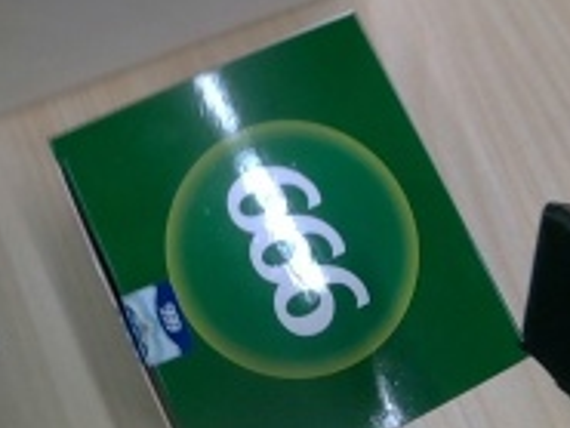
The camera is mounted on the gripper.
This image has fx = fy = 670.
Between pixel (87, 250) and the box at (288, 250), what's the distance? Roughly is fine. 90 mm.
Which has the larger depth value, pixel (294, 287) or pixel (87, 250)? Pixel (87, 250).
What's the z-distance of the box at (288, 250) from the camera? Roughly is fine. 140 mm.
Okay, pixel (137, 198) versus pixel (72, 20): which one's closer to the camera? Pixel (137, 198).
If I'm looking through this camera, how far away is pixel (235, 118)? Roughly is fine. 142 mm.
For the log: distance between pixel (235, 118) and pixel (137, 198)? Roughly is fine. 27 mm.
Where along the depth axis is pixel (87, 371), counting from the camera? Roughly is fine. 200 mm.
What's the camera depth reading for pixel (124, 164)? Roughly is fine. 137 mm.
